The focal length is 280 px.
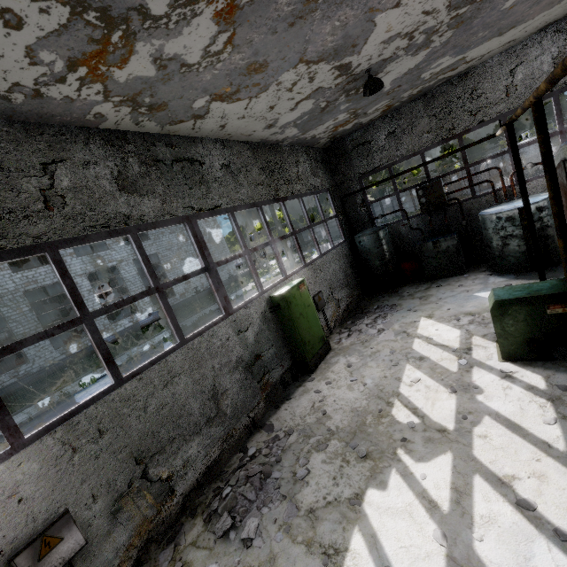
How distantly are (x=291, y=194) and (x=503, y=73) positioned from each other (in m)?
7.94

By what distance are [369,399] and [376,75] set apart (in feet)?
26.4

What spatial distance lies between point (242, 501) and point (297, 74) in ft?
26.6

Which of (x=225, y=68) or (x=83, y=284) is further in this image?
(x=83, y=284)

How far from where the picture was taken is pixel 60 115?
4.45 meters

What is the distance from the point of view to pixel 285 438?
594 centimetres

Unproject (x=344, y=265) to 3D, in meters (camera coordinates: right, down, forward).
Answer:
(2.63, -0.79, 12.29)

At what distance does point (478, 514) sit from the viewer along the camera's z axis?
345cm

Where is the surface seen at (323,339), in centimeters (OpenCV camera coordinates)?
(127, 177, 891)

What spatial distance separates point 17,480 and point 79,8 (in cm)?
548

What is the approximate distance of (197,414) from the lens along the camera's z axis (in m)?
5.57

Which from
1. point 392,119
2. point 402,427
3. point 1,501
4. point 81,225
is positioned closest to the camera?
point 1,501

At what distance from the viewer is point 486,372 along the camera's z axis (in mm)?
5648

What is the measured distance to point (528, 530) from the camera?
314cm

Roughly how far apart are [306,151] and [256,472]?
1102 centimetres

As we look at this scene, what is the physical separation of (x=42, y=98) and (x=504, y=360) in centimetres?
910

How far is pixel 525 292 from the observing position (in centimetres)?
540

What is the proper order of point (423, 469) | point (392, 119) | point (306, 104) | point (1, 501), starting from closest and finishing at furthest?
point (1, 501) → point (423, 469) → point (306, 104) → point (392, 119)

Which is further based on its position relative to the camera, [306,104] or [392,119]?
[392,119]

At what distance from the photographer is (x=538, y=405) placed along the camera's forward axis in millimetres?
4555

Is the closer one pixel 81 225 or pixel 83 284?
pixel 81 225

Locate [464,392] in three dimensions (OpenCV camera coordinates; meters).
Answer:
(3.42, 2.07, 5.36)

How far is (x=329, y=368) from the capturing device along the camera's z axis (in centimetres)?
798
